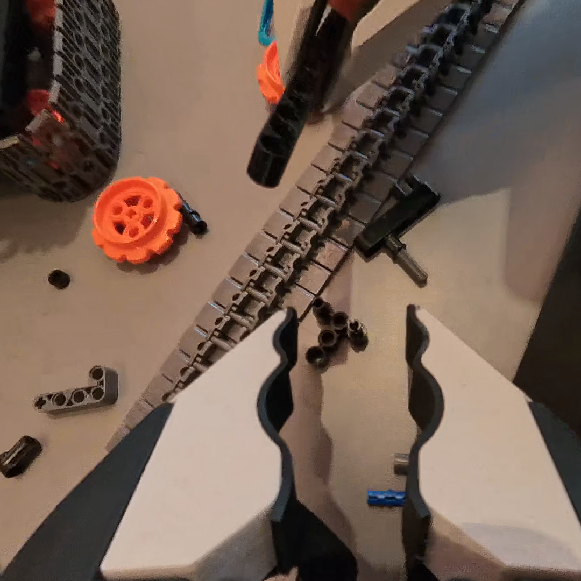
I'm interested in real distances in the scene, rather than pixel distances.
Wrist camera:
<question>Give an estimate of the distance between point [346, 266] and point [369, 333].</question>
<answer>approx 1.2 inches</answer>
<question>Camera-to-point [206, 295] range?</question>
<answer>Maybe 7.6 inches.</answer>
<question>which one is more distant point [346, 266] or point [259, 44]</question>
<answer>It's point [259, 44].</answer>
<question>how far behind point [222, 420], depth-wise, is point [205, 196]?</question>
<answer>By about 4.9 inches.</answer>
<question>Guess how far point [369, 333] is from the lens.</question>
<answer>6.6 inches from the camera.</answer>
